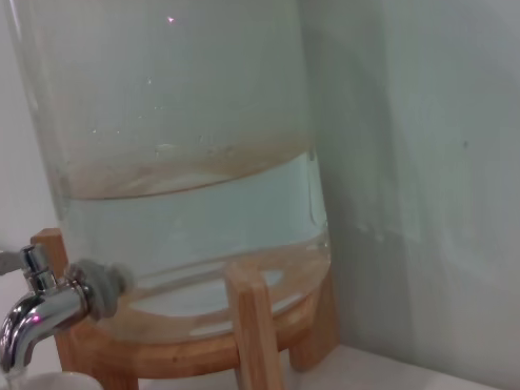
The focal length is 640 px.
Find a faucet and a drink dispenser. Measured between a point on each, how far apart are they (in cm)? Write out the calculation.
Faucet: pixel (90, 290), depth ≈ 32.1 cm
Drink dispenser: pixel (151, 1), depth ≈ 29.4 cm
Difference in the image plane ≈ 14.4 cm
Depth difference = 32.1 − 29.4 = 2.7 cm
Distance = √(difference in the image plane² + depth difference²) = √(14.4² + 2.7²) = 14.7 cm
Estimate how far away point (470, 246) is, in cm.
41.4
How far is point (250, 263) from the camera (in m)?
0.321
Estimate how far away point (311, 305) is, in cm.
34.8
